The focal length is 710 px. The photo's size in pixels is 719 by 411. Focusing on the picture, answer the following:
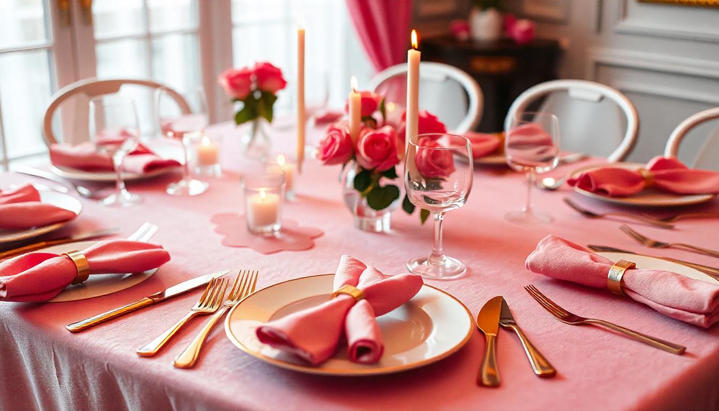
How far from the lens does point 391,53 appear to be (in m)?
3.37

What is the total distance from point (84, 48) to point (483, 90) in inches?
70.8

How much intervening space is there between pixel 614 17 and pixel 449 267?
2556 mm

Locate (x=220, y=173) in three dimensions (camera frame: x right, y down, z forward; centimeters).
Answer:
(-33, -8, 167)

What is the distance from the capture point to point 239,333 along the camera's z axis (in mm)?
873

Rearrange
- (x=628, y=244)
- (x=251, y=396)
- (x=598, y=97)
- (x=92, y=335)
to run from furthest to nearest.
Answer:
(x=598, y=97), (x=628, y=244), (x=92, y=335), (x=251, y=396)

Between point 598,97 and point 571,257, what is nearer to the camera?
point 571,257

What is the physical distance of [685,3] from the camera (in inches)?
118

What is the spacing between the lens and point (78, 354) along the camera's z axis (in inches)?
35.6

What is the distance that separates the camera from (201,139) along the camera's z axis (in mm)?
1696

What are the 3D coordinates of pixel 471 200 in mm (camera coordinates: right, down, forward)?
(235, -10, 1486)

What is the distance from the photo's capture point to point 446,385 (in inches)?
31.5

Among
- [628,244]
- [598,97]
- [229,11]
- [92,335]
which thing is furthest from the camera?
[229,11]

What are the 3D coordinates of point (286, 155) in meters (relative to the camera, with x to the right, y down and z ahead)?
(-0.19, -0.13, 1.80)

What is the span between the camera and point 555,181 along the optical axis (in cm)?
158

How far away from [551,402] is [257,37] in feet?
9.16

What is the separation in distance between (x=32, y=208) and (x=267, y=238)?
415mm

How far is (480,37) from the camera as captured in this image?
3.55 meters

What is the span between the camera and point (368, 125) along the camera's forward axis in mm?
1290

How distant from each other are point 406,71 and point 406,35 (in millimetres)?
1148

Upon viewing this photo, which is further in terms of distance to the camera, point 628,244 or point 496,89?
point 496,89

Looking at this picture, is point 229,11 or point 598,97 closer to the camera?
point 598,97

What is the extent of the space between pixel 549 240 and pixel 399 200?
0.45 m
